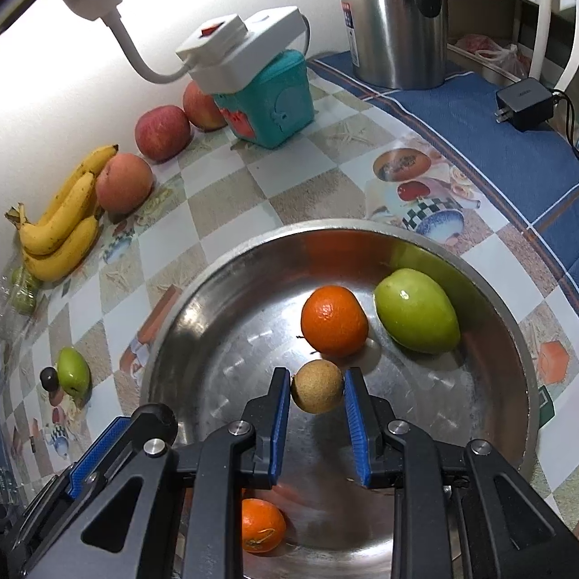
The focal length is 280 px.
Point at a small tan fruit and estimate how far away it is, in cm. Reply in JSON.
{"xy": [316, 390], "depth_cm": 12.2}
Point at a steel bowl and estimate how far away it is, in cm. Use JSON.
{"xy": [233, 327], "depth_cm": 18.3}
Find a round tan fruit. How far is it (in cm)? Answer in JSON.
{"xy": [123, 184], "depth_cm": 22.3}
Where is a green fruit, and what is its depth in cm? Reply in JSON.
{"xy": [414, 309], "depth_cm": 13.4}
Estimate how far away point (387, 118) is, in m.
0.228
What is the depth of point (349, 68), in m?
0.284
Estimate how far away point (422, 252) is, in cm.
14.6
